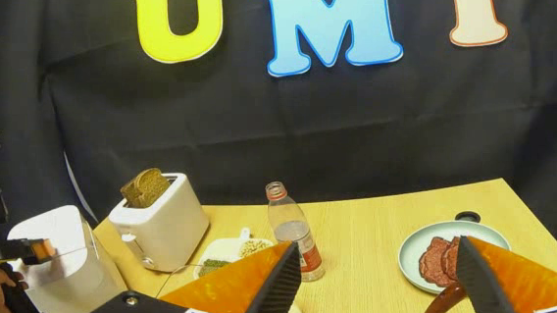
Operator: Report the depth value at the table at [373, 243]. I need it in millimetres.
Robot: Around 595 millimetres
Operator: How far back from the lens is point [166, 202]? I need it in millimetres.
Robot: Around 632 millimetres
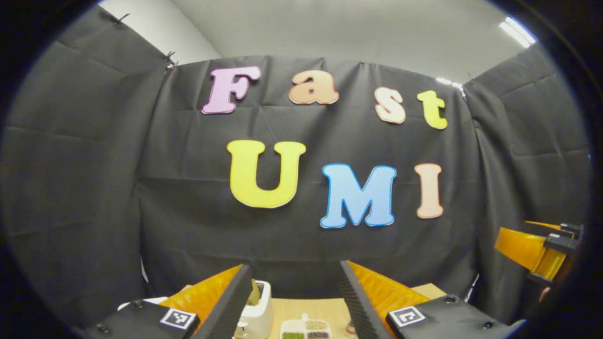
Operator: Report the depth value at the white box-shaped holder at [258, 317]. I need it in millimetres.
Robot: Around 362 millimetres
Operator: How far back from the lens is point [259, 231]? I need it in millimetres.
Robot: Around 727 millimetres
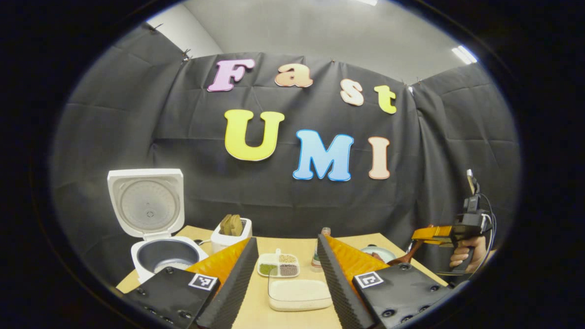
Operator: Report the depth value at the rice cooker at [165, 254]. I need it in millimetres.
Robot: Around 333 millimetres
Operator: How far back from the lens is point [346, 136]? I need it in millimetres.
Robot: Around 920 millimetres
